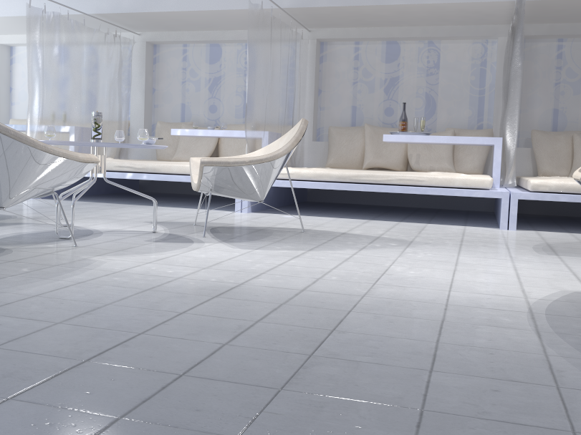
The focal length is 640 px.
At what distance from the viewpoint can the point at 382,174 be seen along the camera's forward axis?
5.20m

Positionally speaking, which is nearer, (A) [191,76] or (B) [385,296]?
(B) [385,296]

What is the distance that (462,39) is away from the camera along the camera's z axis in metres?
7.00

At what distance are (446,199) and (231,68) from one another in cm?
306

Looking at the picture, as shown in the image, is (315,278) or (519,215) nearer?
(315,278)

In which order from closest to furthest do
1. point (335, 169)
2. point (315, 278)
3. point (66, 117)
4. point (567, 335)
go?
point (567, 335), point (315, 278), point (335, 169), point (66, 117)

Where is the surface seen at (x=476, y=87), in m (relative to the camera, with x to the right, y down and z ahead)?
(2.07, -1.44, 7.01)

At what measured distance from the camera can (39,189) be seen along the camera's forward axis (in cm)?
294

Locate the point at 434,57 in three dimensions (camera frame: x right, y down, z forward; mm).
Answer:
(1624, -1806, 7109)

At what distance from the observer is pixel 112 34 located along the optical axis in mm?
7297

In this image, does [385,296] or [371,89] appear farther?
[371,89]

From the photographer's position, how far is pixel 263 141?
19.7ft

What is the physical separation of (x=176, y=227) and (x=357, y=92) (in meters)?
3.81

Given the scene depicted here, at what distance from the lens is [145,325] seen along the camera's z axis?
1805mm

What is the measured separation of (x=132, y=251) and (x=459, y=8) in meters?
4.38

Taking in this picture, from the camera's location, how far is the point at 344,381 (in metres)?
1.41

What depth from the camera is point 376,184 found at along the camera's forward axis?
521 cm

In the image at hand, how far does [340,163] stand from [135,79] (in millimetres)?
2892

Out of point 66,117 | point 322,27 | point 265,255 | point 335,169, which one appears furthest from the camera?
point 322,27

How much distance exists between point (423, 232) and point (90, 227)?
2.28 metres

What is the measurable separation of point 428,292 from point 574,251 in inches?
71.5

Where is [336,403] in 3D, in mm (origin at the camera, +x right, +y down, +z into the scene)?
(92, 372, 1283)

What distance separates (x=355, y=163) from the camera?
23.3 ft
